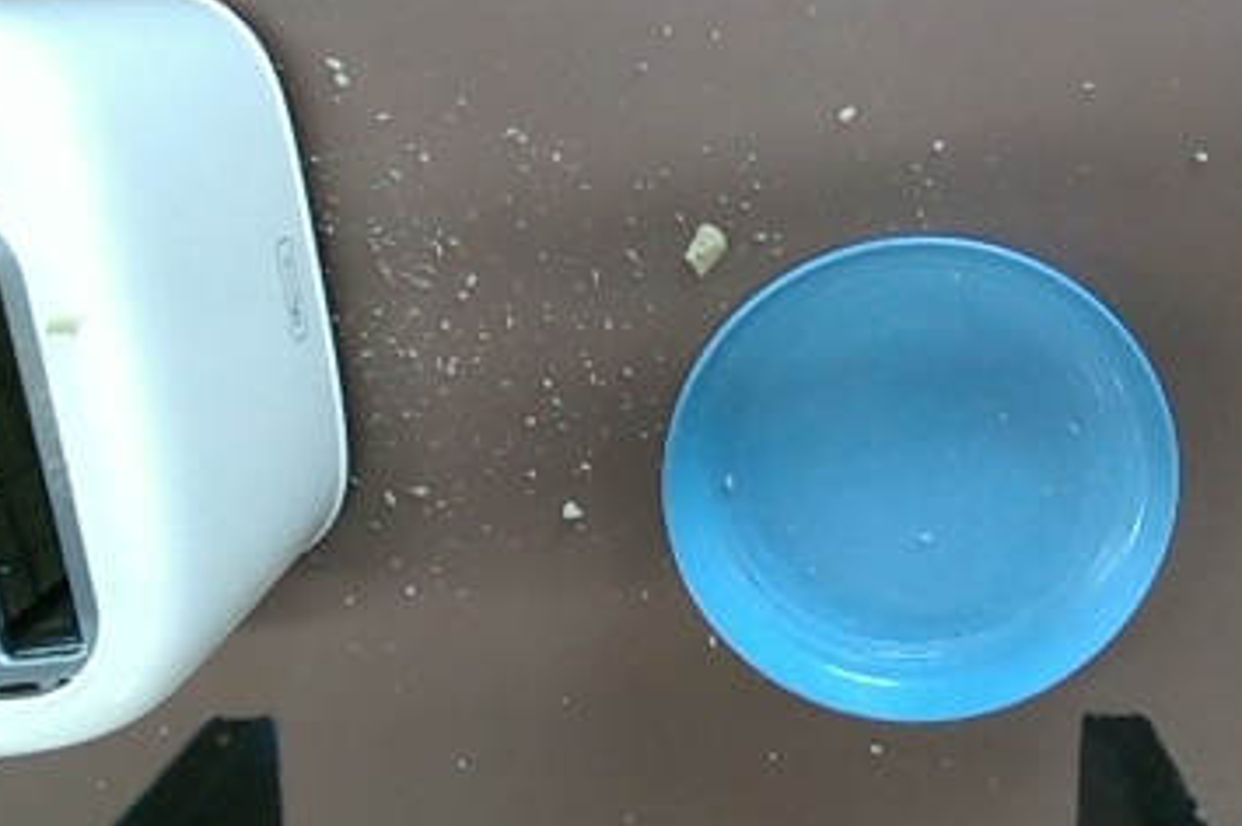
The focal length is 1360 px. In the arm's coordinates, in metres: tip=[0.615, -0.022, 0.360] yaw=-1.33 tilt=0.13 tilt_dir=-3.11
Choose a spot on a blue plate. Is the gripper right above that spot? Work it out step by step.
Blue plate: at (918, 446)
Going straight down, the gripper lands at: (770, 185)
Offset right in the picture: about 0.057 m
Offset up in the picture: about -0.105 m
Picture right, in the arm's axes = (cos(yaw), sin(yaw)) = (cos(-1.33), sin(-1.33)) = (0.238, -0.971)
Picture up, in the arm's axes = (-sin(yaw), cos(yaw)) = (0.971, 0.238)
Move = offset right * picture right + offset up * picture up = 0.057 * (0.238, -0.971) + (-0.105) * (0.971, 0.238) = (-0.088, -0.080) m
Target = tip + move = (0.615, -0.022) + (-0.088, -0.080) = (0.527, -0.102) m
Length of the move = sqrt((-0.088)^2 + (-0.080)^2) = 0.119 m
Lined up (within 0.02 m)? 0.119 >= 0.02, so no
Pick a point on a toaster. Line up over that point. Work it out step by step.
Toaster: at (40, 166)
Going straight down, the gripper lands at: (770, 185)
Offset right in the picture: about -0.192 m
Offset up in the picture: about 0.039 m
Picture right, in the arm's axes = (cos(yaw), sin(yaw)) = (cos(-1.33), sin(-1.33)) = (0.238, -0.971)
Picture up, in the arm's axes = (-sin(yaw), cos(yaw)) = (0.971, 0.238)
Move = offset right * picture right + offset up * picture up = -0.192 * (0.238, -0.971) + 0.039 * (0.971, 0.238) = (-0.008, 0.196) m
Target = tip + move = (0.615, -0.022) + (-0.008, 0.196) = (0.607, 0.174) m
Length of the move = sqrt((-0.008)^2 + 0.196^2) = 0.196 m
Lined up before the move (within 0.02 m)? 0.196 >= 0.02, so no
